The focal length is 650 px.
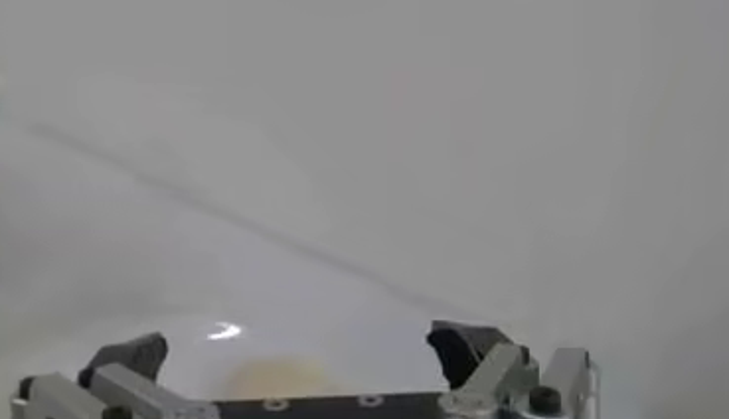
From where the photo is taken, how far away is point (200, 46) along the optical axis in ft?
1.864

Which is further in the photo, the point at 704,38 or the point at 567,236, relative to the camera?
the point at 567,236

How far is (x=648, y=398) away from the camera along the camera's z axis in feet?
1.981

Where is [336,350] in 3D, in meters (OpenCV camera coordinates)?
(-0.024, 0.112, 0.525)

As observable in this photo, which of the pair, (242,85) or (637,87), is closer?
(637,87)

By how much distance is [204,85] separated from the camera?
1.916ft

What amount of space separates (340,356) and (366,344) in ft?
0.110

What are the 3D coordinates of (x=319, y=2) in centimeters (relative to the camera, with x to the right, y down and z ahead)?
(-3.8, -16.7, 52.3)

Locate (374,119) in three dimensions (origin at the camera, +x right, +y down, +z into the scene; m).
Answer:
(0.006, -0.076, 0.558)

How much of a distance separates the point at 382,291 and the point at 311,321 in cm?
9.9

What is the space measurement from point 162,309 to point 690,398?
444 millimetres

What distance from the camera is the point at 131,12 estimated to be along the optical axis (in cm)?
56.9

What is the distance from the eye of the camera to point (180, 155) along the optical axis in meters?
0.624

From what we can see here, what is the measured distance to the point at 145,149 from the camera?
2.075 ft

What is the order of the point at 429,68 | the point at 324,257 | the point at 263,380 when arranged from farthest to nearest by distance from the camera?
the point at 324,257 → the point at 429,68 → the point at 263,380

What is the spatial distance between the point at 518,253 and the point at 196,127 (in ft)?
1.024

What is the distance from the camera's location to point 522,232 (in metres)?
0.567

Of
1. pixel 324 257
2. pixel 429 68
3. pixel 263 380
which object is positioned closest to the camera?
pixel 263 380

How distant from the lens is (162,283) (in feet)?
1.717

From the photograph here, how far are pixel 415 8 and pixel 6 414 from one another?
1.309ft

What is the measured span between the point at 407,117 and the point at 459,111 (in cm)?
4.2

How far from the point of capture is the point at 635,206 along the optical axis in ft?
1.757
